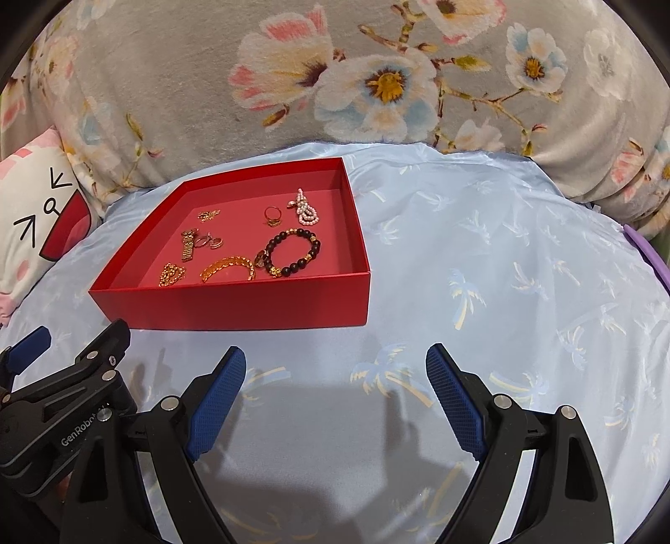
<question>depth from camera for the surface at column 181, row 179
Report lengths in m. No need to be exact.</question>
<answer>0.41 m or so.</answer>
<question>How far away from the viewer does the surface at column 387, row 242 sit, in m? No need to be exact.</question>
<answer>It's 0.26 m away.</answer>
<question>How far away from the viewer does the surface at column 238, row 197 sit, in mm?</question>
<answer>Close to 348 mm.</answer>
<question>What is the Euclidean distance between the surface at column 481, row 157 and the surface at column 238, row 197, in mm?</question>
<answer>I'd say 455 mm.</answer>
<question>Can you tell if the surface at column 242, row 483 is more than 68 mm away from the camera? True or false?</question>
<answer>True</answer>
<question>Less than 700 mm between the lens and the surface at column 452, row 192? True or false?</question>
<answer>True</answer>
